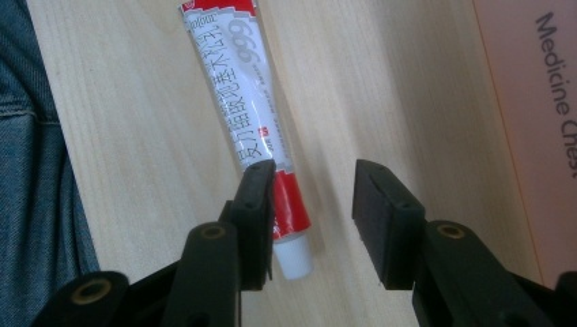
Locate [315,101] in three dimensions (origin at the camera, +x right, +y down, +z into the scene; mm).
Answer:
(12, -28, 136)

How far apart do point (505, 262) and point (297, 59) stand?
0.446 feet

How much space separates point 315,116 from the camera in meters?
0.136

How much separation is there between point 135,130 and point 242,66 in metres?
0.061

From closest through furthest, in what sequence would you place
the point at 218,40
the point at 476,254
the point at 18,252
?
the point at 476,254 → the point at 218,40 → the point at 18,252

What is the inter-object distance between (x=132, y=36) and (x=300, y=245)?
121mm

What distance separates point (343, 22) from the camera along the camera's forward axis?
0.135m

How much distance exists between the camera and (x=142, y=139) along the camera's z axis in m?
0.137

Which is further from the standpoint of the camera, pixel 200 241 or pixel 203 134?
pixel 203 134

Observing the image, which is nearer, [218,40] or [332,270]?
[218,40]

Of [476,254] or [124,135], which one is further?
[124,135]

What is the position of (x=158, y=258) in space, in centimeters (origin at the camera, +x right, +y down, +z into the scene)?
(-6.1, 4.5, 13.9)

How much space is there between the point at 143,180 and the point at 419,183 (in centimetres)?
12.9

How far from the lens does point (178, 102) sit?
13.6 cm

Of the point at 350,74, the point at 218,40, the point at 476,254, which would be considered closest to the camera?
the point at 476,254

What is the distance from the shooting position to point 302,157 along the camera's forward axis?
5.40 inches

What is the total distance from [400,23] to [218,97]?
8.9 centimetres

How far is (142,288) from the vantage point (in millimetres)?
61

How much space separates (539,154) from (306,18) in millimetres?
112

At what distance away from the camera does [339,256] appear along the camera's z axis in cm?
13.8

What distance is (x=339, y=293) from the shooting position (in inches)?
5.47

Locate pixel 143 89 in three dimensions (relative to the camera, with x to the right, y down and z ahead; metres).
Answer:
(-0.067, -0.034, 0.136)

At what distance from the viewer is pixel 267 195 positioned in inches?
3.20
